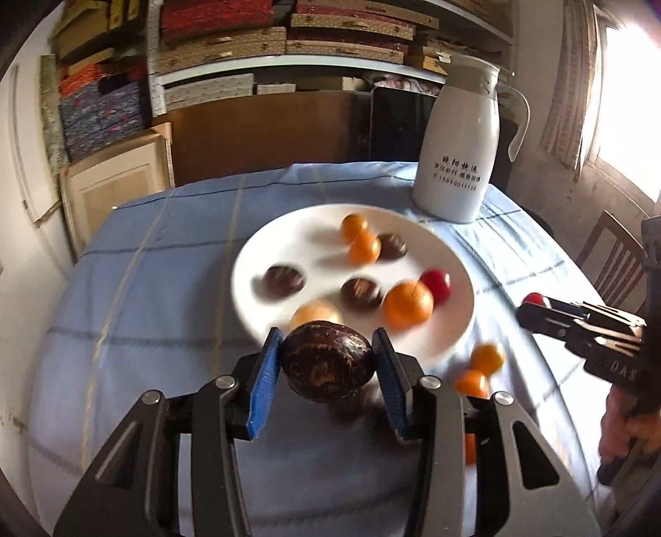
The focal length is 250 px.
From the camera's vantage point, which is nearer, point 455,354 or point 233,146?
point 455,354

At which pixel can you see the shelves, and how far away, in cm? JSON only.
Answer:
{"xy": [275, 62], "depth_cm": 75.8}

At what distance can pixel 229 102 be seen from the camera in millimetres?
815

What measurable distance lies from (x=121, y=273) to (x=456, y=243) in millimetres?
510

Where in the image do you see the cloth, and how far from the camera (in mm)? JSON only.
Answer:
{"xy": [165, 256], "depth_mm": 311}

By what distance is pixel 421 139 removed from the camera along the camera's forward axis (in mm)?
1027

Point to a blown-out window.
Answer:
(632, 103)

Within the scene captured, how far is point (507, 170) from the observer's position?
116.2 cm

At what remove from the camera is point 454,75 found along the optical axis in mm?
277

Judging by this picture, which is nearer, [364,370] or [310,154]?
[364,370]

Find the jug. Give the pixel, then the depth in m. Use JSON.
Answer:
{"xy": [456, 144], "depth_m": 0.329}

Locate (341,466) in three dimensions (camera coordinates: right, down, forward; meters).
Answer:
(0.011, 0.147, 0.150)

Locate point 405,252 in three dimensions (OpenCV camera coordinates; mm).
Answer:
(99, -25, 309)

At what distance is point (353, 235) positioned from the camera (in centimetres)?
31.7

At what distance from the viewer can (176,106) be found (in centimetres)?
77.5

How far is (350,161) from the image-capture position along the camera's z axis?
3.642ft

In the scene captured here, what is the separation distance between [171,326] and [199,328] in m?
0.04

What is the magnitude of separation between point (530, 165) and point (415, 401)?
5.495ft

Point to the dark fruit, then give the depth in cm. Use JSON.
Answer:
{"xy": [326, 365], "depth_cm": 10.6}

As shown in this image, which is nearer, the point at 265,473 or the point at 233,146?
the point at 265,473

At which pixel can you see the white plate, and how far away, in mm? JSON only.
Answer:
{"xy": [264, 248], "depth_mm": 289}

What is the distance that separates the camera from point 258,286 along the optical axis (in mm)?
257

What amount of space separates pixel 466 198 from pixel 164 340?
0.48 m
